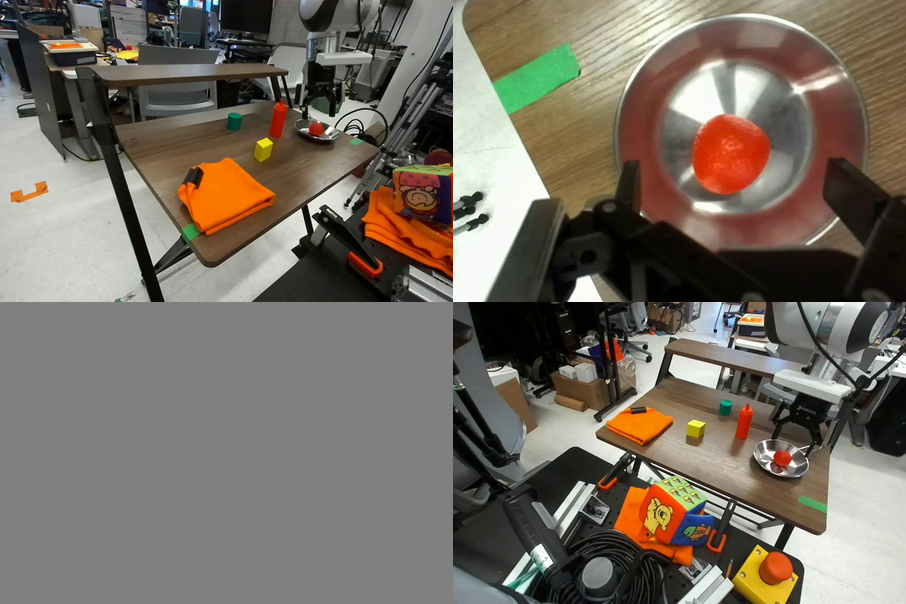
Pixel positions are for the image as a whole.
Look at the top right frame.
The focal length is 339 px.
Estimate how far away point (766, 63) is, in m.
0.204
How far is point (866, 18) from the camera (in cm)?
20.0
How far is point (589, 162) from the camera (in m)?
0.228
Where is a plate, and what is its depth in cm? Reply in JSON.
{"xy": [784, 103], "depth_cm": 20.6}
